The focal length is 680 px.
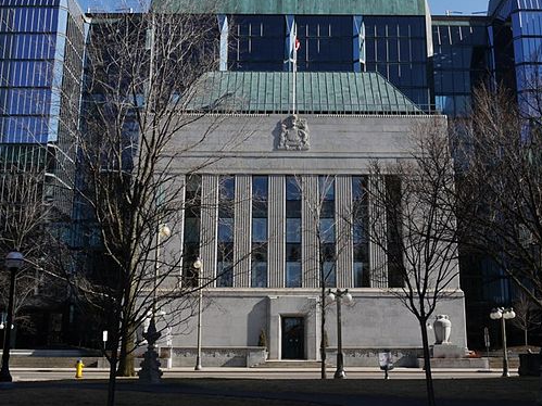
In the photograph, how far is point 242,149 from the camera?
184 ft

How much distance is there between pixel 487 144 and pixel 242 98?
101 ft

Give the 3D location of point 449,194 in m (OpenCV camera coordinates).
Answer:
(5.47, -0.25, 20.65)

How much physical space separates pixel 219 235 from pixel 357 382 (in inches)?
1291

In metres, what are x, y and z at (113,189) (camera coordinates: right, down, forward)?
(-4.67, -0.41, 20.29)

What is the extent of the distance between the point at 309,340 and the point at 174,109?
34263 millimetres

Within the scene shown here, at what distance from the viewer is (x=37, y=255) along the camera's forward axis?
50.1 m

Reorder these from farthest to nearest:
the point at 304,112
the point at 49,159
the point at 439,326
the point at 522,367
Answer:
the point at 49,159, the point at 304,112, the point at 439,326, the point at 522,367

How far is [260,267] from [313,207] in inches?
331

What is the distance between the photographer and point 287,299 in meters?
53.7

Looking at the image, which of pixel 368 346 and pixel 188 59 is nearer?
pixel 188 59

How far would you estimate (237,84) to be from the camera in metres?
58.8

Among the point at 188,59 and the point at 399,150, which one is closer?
the point at 188,59

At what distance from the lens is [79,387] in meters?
21.0

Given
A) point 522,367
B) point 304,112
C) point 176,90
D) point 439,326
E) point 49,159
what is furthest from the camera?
point 49,159

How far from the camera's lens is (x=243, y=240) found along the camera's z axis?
5523 centimetres

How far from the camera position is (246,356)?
50.3 metres

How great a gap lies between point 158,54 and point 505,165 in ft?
39.5

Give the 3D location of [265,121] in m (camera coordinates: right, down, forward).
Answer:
(-0.45, -6.91, 56.90)

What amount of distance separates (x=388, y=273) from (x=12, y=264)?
3140 centimetres

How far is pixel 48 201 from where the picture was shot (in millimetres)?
65790

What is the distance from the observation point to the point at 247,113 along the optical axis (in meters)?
57.1

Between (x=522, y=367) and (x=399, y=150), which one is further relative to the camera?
(x=399, y=150)
